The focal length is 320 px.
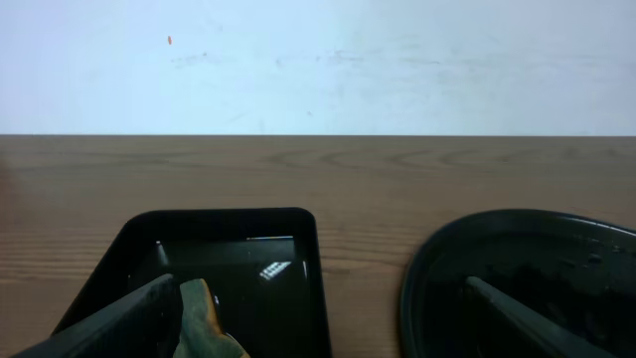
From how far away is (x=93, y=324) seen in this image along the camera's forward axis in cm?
6.3

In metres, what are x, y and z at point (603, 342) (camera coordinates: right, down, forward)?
(0.231, 0.133, 0.261)

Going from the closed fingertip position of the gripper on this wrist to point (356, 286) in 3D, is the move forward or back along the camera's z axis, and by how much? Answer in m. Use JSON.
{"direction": "forward", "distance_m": 0.211}

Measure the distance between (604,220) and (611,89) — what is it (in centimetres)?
36.5

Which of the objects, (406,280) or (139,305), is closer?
(139,305)

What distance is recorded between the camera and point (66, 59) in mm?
520

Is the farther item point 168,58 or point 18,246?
point 168,58

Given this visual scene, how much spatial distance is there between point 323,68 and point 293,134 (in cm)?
13.4

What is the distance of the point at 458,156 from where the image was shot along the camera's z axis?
56.1 centimetres

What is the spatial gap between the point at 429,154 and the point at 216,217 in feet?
1.26

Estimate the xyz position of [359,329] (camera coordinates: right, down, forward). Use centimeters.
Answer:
(3.3, 12.5, 26.8)

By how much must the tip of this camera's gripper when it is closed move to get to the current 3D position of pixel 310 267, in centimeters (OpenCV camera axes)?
(-0.8, 5.2, 22.1)

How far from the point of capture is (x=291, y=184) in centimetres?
46.3

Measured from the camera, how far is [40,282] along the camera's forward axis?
0.30 meters

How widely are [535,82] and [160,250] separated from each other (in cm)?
67.7

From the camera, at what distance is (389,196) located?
44.5 cm

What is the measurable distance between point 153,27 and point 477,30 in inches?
20.92

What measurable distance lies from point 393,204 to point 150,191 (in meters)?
0.33

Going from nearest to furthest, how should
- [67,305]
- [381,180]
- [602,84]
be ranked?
1. [67,305]
2. [381,180]
3. [602,84]

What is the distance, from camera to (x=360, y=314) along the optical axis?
280 mm

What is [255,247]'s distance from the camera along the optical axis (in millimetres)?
344

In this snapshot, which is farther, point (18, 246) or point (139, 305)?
point (18, 246)

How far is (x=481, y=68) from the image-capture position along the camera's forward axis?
0.58 m

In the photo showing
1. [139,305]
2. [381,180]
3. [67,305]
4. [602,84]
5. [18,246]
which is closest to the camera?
[139,305]

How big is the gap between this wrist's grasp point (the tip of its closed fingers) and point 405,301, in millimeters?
207

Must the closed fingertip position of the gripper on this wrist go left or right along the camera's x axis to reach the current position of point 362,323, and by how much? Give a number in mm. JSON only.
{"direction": "right", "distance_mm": 37}

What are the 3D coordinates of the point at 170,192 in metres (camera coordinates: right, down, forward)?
(-0.203, 0.017, 0.436)
